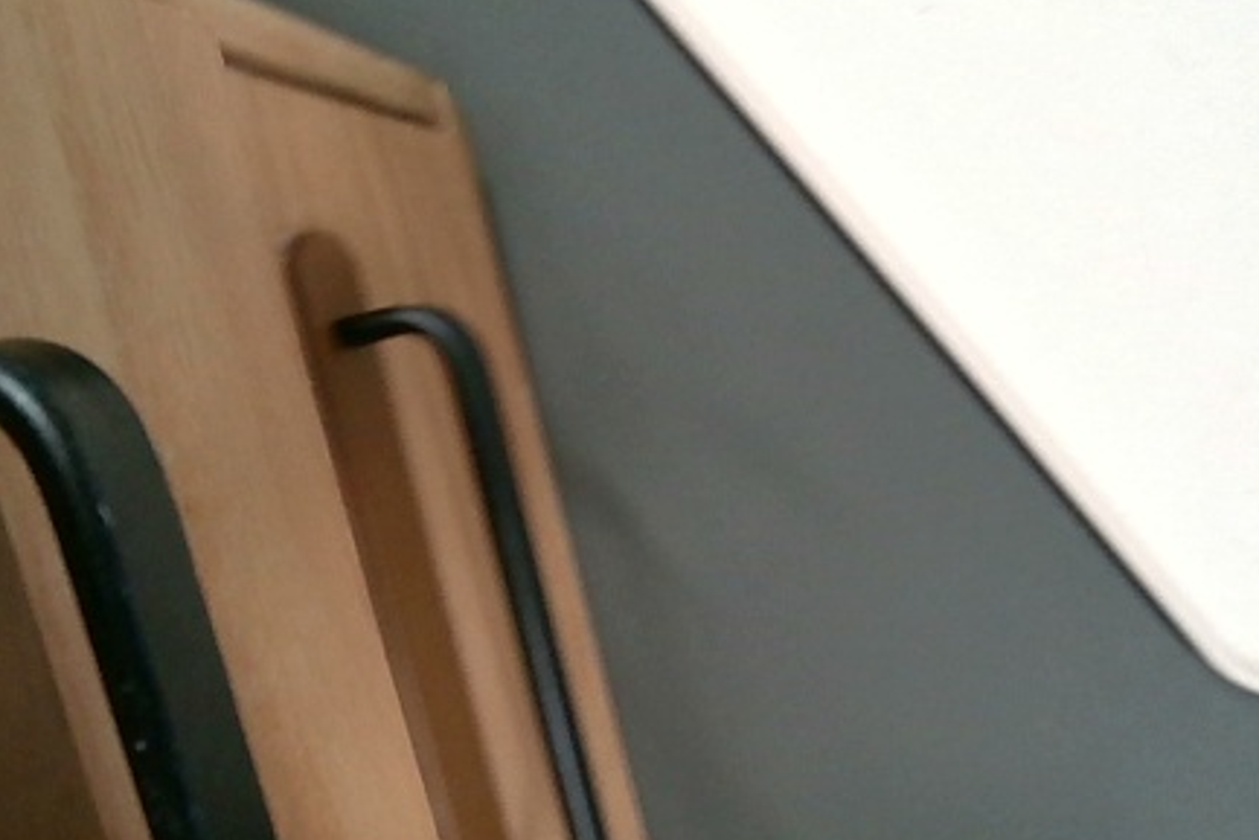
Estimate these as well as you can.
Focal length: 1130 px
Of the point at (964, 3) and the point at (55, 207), the point at (55, 207) is higher.
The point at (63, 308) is 0.227 m above the table.
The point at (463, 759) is 0.133 m above the table.
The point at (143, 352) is 0.211 m above the table.
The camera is 0.379 m above the table.
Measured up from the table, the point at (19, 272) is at 0.234 m.
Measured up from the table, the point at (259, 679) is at 0.208 m.
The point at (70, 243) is 0.220 m above the table.
